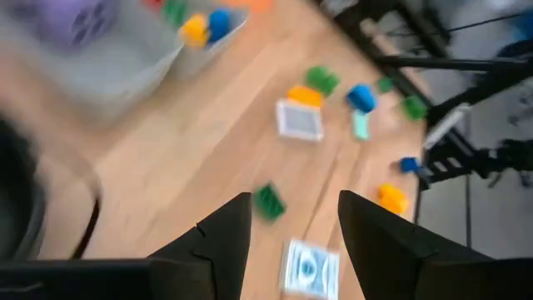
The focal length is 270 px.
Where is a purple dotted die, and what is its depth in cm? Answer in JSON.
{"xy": [77, 21], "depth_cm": 29.7}
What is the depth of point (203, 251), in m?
0.06
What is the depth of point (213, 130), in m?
0.40
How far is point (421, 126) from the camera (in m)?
0.75
